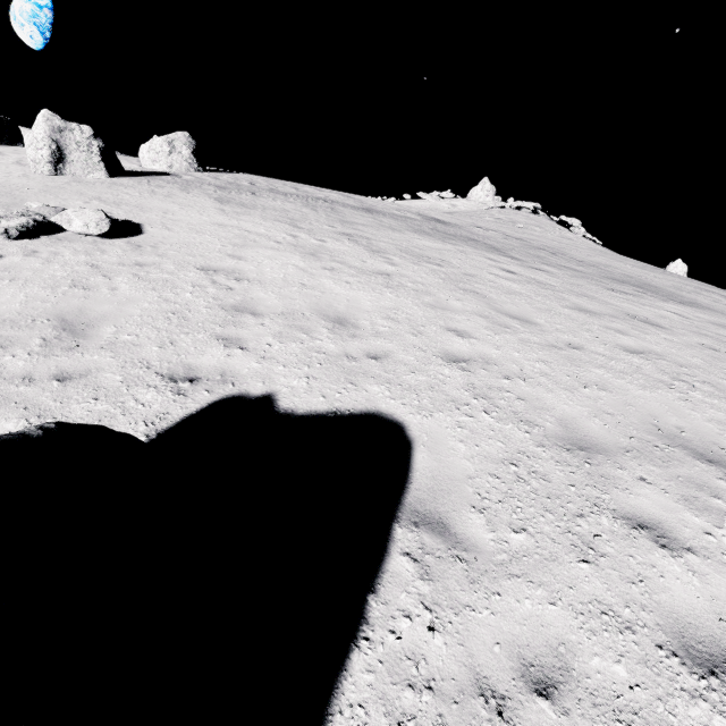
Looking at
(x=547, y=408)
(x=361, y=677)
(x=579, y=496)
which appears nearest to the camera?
(x=361, y=677)

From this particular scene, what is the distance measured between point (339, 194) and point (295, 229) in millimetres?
12477

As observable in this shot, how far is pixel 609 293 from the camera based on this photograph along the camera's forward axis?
38.3 feet

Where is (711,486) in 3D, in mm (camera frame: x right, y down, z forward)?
(4137, 1460, 4305)

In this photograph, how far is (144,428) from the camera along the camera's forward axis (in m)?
4.07

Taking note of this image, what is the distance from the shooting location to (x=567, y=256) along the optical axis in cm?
1695

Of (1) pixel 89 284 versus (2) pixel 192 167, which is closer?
(1) pixel 89 284

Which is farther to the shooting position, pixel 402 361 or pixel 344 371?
pixel 402 361

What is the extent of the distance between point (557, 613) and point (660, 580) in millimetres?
1129

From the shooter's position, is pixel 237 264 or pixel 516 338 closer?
pixel 516 338

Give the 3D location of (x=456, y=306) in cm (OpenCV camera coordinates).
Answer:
(211, -126, 817)

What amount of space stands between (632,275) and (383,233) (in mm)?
11788

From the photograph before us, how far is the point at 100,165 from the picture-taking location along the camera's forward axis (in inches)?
622

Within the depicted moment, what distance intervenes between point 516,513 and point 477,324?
4.51 metres

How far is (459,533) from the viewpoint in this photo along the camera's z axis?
3.39m

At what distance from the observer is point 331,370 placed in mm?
5398

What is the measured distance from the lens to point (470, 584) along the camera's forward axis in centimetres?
302

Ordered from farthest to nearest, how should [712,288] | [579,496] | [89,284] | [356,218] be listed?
[712,288] > [356,218] > [89,284] > [579,496]

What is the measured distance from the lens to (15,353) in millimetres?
4934

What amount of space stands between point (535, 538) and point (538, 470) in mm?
935

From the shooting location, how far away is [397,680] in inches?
96.7

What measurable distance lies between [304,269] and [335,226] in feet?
17.9

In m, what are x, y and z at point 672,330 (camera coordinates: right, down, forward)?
(7.82, -0.82, 9.19)
